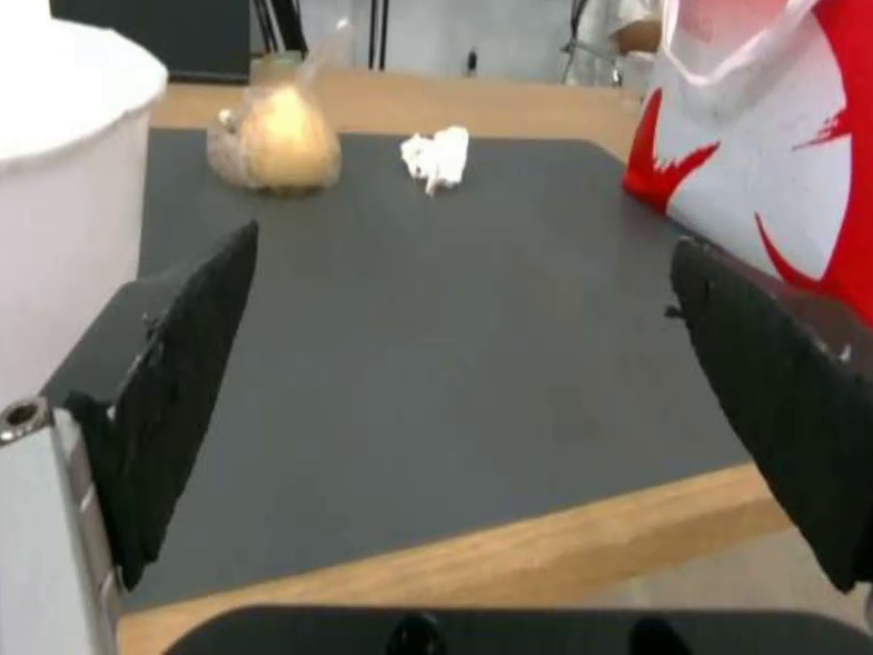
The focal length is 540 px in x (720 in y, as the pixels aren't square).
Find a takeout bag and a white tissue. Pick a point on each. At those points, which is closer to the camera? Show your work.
Takeout bag: pixel (797, 130), depth ≈ 34.3 cm
White tissue: pixel (434, 158), depth ≈ 47.0 cm
Depths: 34.3 < 47.0
Closer to the camera: takeout bag
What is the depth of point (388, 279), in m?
0.35
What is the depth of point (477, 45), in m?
3.44
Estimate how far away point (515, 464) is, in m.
0.24
